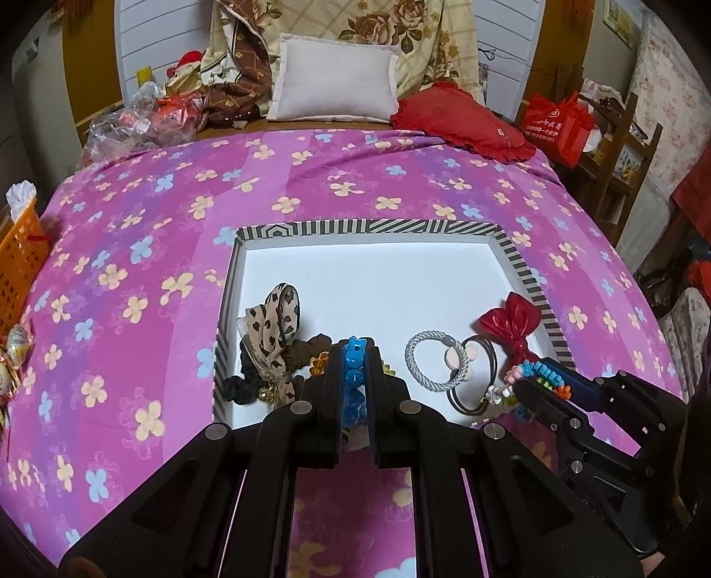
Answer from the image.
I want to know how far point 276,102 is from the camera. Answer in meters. 0.670 meters from the camera.
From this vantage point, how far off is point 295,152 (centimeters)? Its depth is about 46.5 centimeters.
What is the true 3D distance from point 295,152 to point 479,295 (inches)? ~16.1 inches
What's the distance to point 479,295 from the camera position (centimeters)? Roughly 29.2 centimeters.
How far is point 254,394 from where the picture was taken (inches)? I'd say 7.6 inches.
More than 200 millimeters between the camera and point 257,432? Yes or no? No.
